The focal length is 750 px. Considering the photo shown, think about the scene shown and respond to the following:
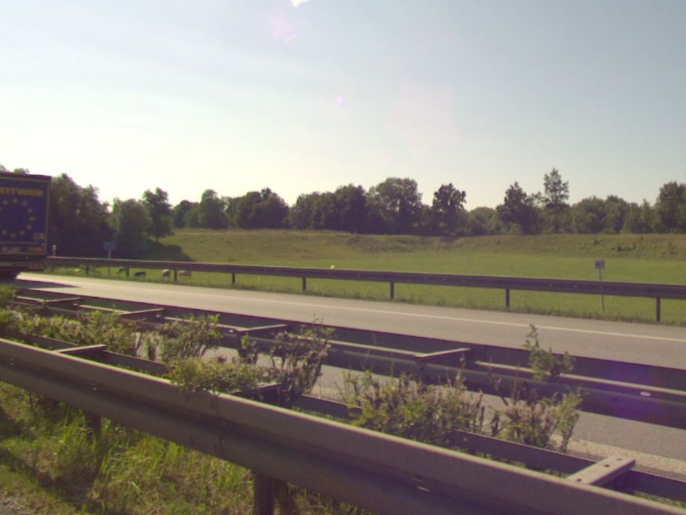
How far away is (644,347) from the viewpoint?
1086 centimetres

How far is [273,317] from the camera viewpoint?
16.0 m

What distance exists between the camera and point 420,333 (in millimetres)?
12758

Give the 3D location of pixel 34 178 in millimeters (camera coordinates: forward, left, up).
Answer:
(28139, 10830, 2778)

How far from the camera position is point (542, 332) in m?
13.2

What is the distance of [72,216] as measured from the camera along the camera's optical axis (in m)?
29.2

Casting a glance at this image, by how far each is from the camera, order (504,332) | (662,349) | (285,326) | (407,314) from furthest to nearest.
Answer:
(407,314) > (285,326) > (504,332) > (662,349)

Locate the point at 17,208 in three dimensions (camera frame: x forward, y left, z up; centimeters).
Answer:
(2788, 1127, 170)

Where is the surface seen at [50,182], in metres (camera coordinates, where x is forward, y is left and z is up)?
(28.93, 10.57, 2.72)

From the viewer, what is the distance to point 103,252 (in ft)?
120

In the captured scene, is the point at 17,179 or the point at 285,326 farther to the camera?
the point at 17,179

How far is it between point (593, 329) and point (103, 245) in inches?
1094

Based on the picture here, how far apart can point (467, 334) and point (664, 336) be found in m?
3.39

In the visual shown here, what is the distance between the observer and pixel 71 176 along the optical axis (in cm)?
2919

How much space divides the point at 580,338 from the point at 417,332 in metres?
2.74

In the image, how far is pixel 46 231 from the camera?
28859 millimetres

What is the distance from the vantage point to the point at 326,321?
1503 centimetres

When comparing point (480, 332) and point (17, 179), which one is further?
point (17, 179)

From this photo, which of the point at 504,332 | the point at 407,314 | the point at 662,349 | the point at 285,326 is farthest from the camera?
the point at 407,314

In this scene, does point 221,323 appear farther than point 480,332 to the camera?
Yes

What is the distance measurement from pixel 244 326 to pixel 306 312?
3.72 metres

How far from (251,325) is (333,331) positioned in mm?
1779

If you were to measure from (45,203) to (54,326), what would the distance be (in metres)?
16.7
